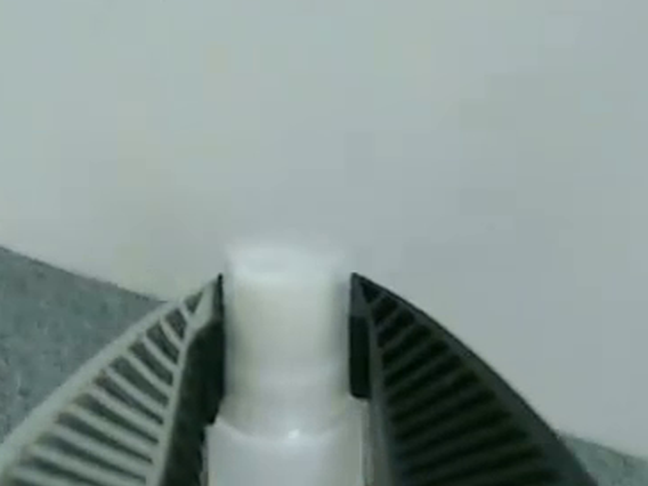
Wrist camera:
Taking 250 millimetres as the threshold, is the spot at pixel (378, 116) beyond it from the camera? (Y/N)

Y

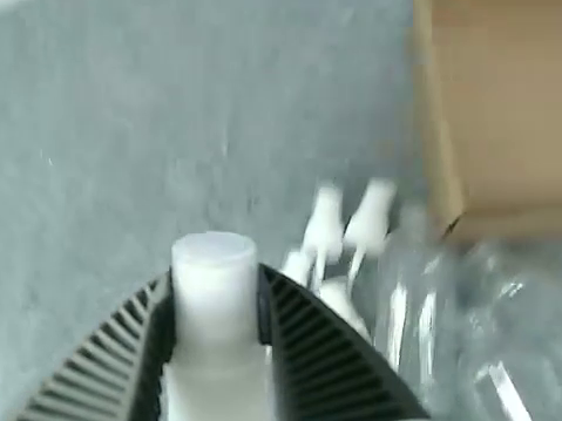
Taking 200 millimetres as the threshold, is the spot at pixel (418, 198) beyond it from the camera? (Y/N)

Y

